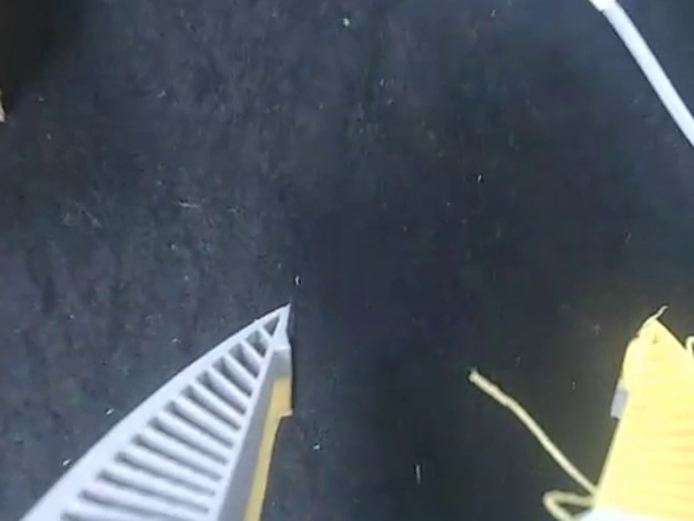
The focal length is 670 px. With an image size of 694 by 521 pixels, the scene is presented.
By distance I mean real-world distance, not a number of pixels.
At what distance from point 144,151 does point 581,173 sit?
0.10 metres

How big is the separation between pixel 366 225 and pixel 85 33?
0.249ft

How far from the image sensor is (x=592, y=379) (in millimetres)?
156

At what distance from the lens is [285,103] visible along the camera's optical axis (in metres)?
0.15

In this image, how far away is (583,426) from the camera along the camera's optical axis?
6.13 inches

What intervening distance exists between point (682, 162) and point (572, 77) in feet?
0.11

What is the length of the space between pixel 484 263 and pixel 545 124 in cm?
3.7

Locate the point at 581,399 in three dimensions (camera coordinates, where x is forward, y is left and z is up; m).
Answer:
(0.156, -0.055, -0.032)

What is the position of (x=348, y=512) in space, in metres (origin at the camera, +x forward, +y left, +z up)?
(0.151, 0.000, -0.056)

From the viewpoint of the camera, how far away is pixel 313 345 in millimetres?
152

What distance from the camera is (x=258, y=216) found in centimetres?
15.2

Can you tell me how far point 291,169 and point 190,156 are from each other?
0.075 ft

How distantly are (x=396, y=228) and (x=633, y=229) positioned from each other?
0.188 ft

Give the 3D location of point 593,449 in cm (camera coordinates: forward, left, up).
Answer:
(15.6, -5.7, -4.4)

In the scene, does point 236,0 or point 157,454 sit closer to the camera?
point 157,454

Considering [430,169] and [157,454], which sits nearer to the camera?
[157,454]

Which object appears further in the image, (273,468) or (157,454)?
(273,468)

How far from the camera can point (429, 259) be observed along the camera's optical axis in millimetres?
154

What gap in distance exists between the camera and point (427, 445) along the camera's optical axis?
15.3 centimetres

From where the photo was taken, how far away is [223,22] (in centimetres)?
15.3

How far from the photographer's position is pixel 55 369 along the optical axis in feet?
0.48
